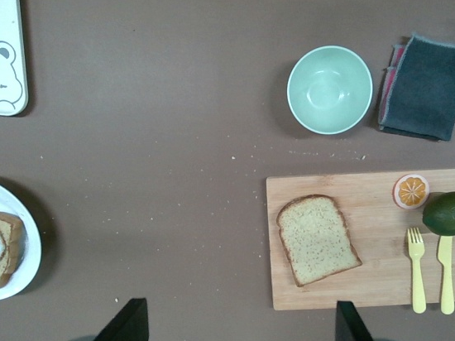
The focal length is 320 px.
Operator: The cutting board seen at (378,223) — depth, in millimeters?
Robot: I'd say 526 mm.
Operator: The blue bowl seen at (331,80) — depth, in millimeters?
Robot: I'd say 482 mm.
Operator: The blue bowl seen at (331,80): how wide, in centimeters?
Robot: My estimate is 12.0 cm.
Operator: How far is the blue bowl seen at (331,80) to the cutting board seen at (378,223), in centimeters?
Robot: roughly 24.1 cm
